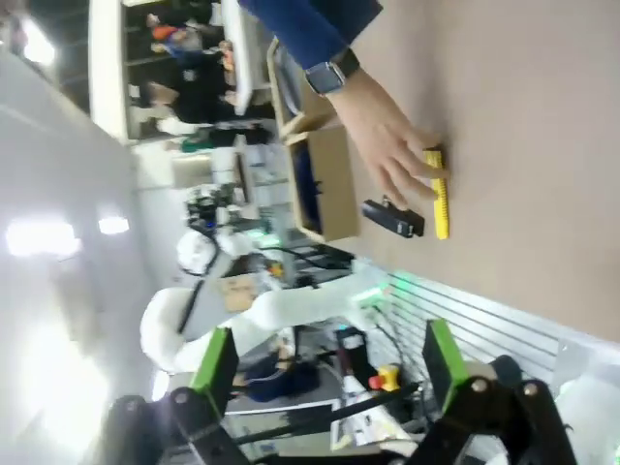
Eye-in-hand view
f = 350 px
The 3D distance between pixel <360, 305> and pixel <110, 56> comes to 564.8 cm.
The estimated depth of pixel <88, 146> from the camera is 360.4 cm.
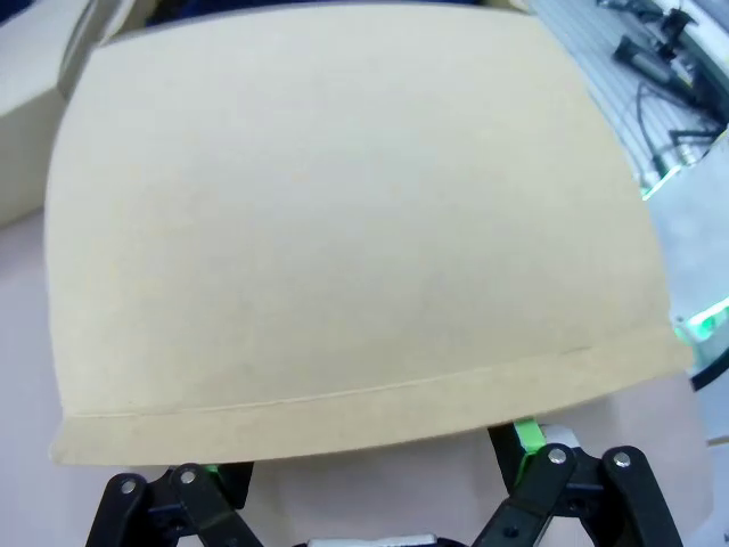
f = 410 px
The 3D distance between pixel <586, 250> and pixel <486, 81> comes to 8.7 cm.
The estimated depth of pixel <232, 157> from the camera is 14.8 cm.
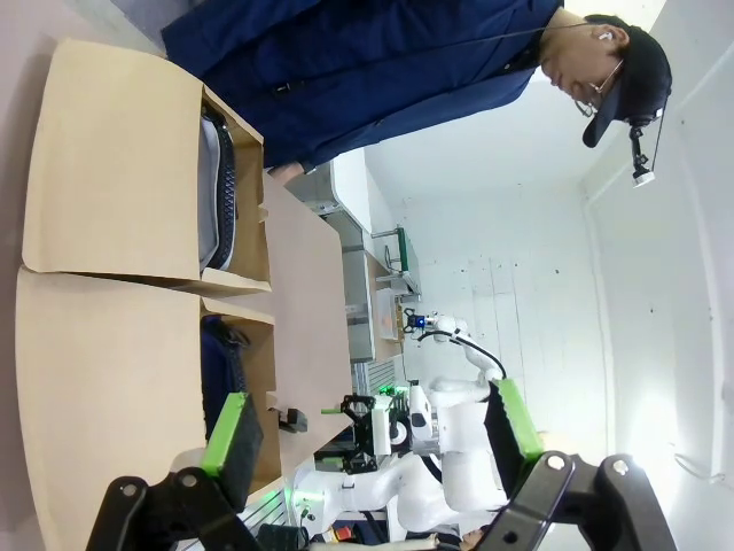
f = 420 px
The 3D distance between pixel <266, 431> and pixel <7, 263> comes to 41.5 cm.
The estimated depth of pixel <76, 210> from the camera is 27.8 cm.
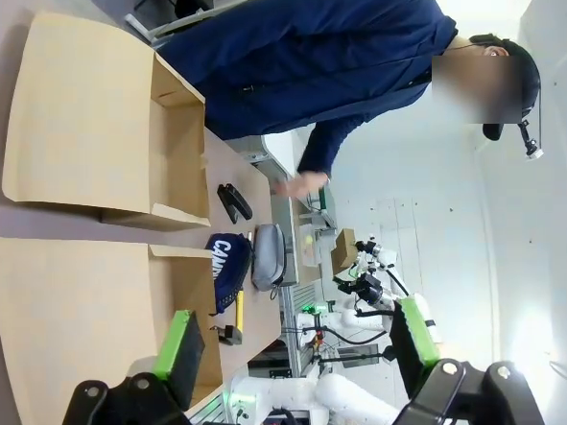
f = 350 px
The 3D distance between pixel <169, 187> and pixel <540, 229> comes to 294.2 cm.
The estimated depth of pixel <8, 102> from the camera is 27.9 cm.
